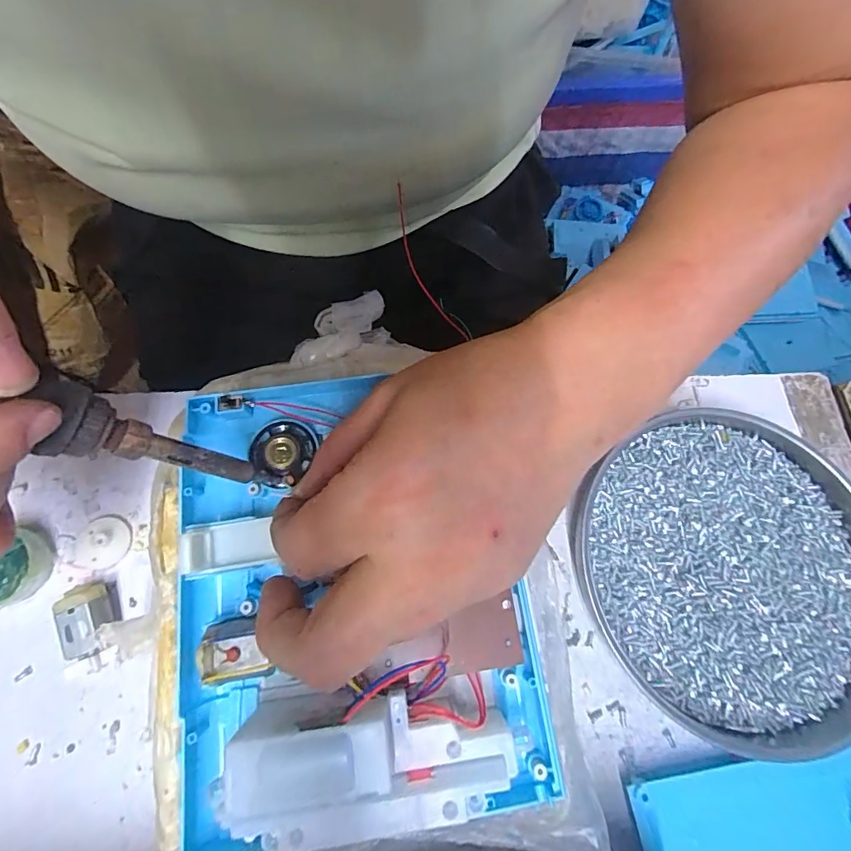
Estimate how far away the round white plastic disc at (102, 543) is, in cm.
22.5
